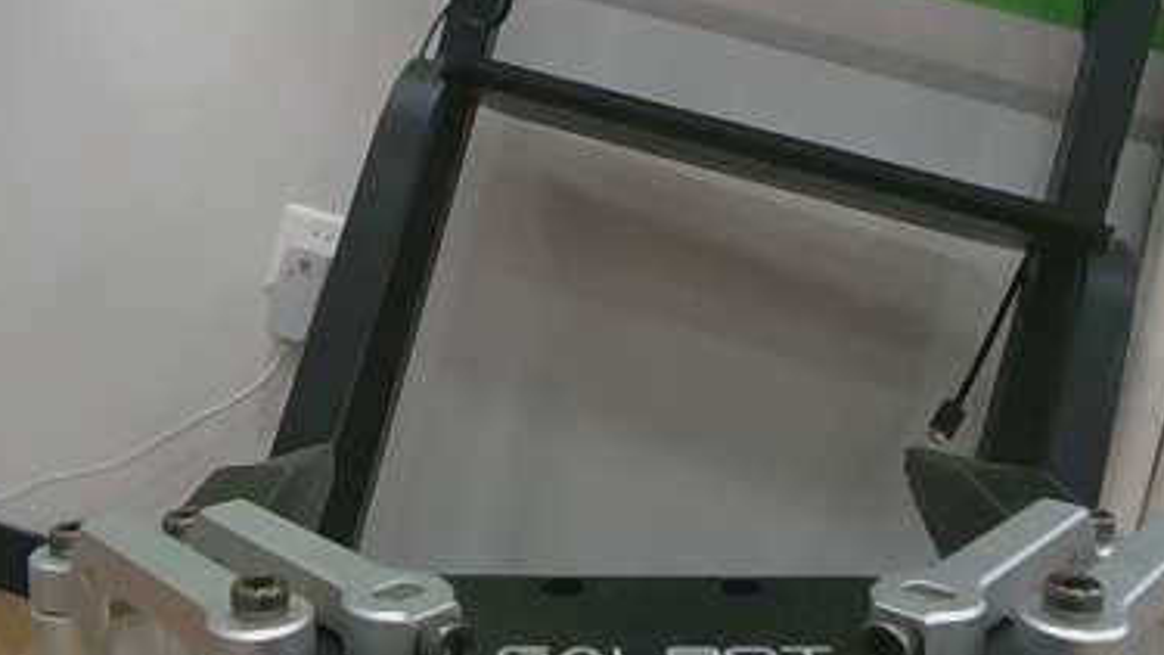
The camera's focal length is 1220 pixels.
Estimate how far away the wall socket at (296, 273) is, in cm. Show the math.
Actual size ~ 12.8 cm
Edges: (278, 340), (315, 208)
Size in the image = sqrt((315 - 278)**2 + (340 - 208)**2) = 137 px
Distance = focal length * actual size / size in the image = 1220 * 12.8 / 137 = 114.0 cm
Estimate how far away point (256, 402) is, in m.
1.158
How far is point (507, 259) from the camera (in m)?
1.147
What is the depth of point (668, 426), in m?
1.135
